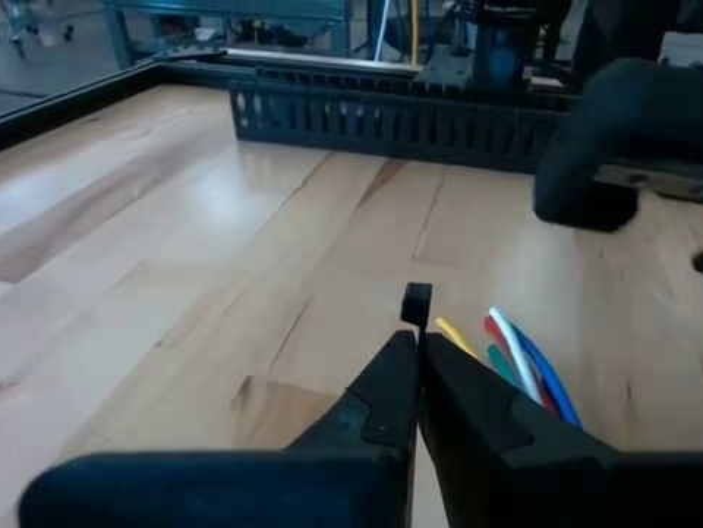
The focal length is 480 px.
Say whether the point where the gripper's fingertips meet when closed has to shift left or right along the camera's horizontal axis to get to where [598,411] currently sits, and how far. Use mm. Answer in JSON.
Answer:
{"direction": "right", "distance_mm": 85}

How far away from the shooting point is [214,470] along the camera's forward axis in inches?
1.36

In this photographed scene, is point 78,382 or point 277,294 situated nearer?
point 78,382

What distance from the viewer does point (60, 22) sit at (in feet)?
13.41

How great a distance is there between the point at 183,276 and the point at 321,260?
0.246 ft

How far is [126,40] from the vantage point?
8.814 ft

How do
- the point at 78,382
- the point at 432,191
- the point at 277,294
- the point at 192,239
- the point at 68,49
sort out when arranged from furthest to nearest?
the point at 68,49, the point at 432,191, the point at 192,239, the point at 277,294, the point at 78,382

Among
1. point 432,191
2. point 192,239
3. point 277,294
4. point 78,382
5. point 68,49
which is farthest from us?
point 68,49

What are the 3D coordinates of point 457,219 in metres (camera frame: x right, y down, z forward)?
(0.070, -0.030, 0.311)

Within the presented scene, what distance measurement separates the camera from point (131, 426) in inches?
7.25

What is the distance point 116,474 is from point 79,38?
490.7 centimetres

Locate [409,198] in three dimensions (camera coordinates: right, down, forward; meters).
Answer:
(0.041, -0.046, 0.334)

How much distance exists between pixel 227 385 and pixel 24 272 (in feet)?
0.49

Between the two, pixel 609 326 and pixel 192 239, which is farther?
pixel 192 239

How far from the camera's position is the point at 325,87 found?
383 mm

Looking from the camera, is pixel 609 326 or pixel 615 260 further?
pixel 615 260

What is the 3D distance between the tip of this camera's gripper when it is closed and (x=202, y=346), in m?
0.14

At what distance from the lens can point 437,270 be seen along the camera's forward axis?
26.5cm

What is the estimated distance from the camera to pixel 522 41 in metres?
0.41

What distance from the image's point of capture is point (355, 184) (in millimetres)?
351

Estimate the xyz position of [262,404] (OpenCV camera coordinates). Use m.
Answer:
(-0.035, 0.056, 0.192)

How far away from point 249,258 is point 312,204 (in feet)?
0.23

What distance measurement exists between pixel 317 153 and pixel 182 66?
10.10 inches

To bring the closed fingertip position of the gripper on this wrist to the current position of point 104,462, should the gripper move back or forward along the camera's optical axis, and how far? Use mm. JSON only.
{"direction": "back", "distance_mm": 74}

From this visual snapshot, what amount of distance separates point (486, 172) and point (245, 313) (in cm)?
22.8

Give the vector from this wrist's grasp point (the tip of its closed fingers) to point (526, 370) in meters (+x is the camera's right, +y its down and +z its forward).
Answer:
(0.055, 0.023, 0.079)

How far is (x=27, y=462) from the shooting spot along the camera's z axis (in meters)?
0.17
